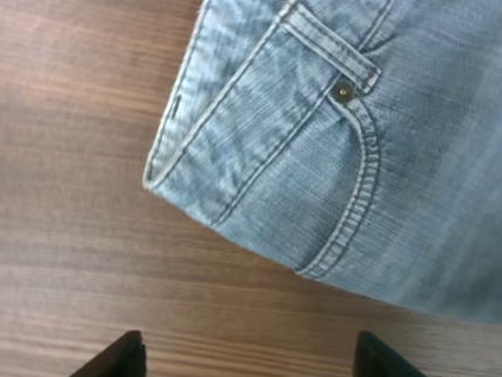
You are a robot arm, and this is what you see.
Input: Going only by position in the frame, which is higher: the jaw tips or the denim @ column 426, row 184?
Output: the denim @ column 426, row 184
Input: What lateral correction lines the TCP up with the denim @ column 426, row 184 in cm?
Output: right by 9.5
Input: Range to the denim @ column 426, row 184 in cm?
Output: 20.7
